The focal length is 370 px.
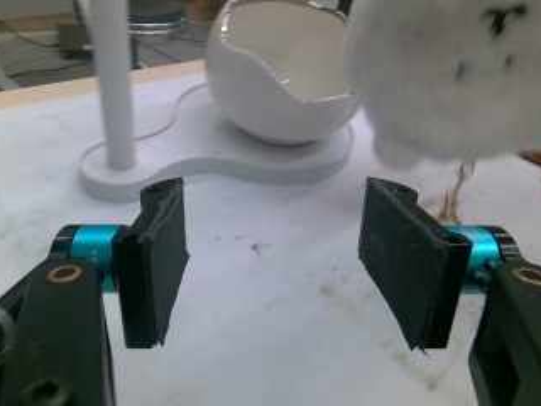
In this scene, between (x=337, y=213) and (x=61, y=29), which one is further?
(x=61, y=29)

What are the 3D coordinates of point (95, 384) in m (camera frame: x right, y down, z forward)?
(-0.023, 0.023, 0.045)

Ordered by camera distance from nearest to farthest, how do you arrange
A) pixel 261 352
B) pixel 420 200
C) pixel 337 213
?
pixel 261 352, pixel 337 213, pixel 420 200

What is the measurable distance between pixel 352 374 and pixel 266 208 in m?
0.125

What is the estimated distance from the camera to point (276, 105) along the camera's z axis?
0.856 feet

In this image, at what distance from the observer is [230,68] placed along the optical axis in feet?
0.850

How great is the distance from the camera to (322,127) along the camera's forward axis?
0.283 metres

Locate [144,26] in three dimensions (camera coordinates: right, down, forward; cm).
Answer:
(-34.4, -48.2, 97.2)

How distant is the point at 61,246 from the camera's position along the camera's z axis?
7.8cm

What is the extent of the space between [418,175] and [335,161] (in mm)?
87

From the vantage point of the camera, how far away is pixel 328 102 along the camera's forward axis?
26.3 centimetres

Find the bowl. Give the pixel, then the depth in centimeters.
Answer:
(281,85), 25.0 centimeters

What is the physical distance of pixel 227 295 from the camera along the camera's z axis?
0.208 m

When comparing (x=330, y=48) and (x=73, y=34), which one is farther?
(x=73, y=34)

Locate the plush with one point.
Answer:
[475, 76]

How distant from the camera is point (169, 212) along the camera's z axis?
0.288ft

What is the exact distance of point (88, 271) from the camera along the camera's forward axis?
0.217 ft

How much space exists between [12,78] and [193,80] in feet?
5.669
